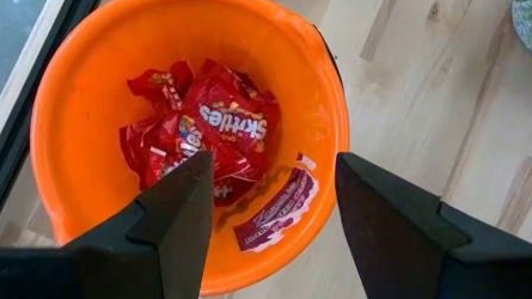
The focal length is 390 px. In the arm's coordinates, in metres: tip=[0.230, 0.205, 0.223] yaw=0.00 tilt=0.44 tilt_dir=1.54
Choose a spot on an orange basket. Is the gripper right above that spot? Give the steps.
Orange basket: at (77, 86)
Spot straight below the gripper: (253, 148)
Error right in the image ~ -0.102 m
Error up in the image ~ 0.037 m
Image right, in the arm's axes = (cos(yaw), sin(yaw)) = (cos(0.00), sin(0.00)) = (1.000, 0.000)
Image up, in the arm's axes = (-sin(yaw), cos(yaw)) = (0.000, 1.000)
Move = error right * image right + error up * image up = -0.102 * (1.000, 0.000) + 0.037 * (0.000, 1.000) = (-0.102, 0.037) m
Goal = tip + move = (0.230, 0.205) + (-0.102, 0.037) = (0.128, 0.242) m
Distance to move = sqrt((-0.102)**2 + 0.037**2) = 0.109 m
Lined up (within 0.02 m)? 0.109 >= 0.02, so no
